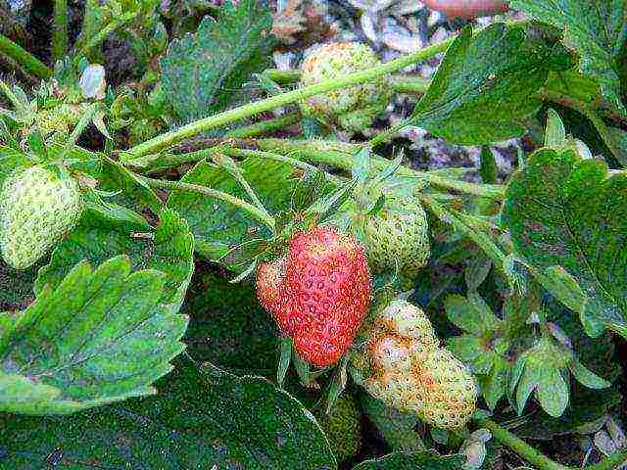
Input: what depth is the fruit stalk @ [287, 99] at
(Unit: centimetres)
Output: 33.3
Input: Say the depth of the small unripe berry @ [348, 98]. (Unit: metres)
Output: 0.356
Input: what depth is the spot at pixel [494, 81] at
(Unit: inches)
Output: 13.7
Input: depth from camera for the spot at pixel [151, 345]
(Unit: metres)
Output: 0.287
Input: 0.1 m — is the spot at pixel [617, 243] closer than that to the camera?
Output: no
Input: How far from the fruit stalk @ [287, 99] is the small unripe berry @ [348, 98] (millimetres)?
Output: 28
